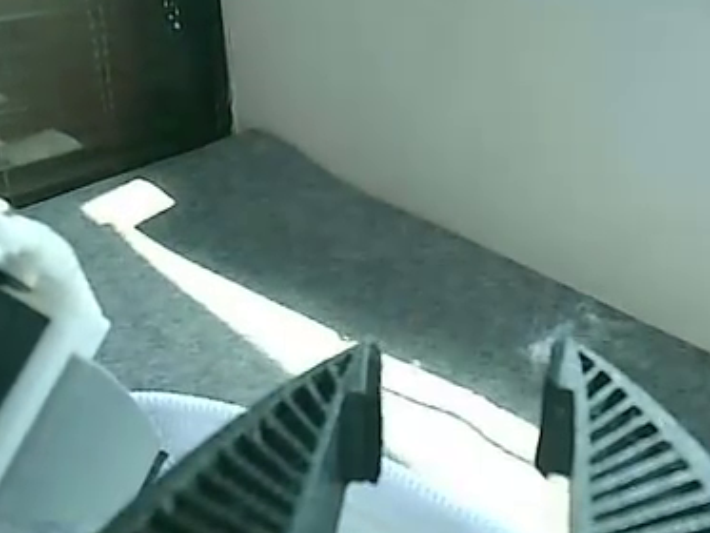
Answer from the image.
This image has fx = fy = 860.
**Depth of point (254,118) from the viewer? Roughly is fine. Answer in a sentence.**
From the viewpoint of this photo, point (254,118) is 30 in away.

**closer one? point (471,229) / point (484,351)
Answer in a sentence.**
From the camera's viewpoint, the closer of point (471,229) and point (484,351) is point (484,351).

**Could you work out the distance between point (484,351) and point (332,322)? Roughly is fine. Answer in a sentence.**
Point (332,322) lies at a distance from point (484,351) of about 4 in.

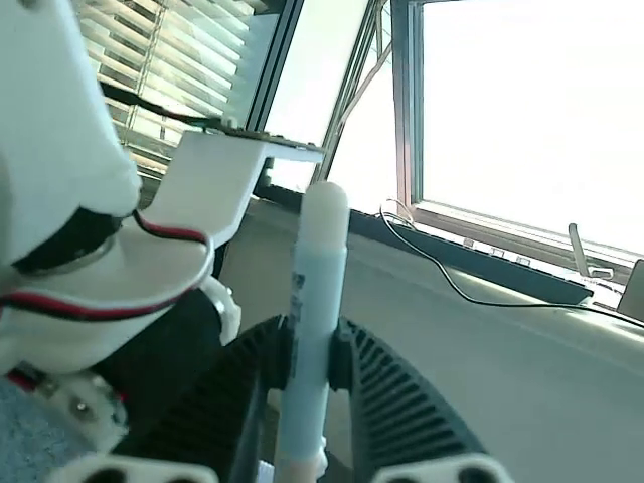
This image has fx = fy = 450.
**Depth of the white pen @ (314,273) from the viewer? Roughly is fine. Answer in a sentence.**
From the viewpoint of this photo, the white pen @ (314,273) is 4 in away.

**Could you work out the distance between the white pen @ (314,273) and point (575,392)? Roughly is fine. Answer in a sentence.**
Point (575,392) lies at a distance from the white pen @ (314,273) of about 15 in.

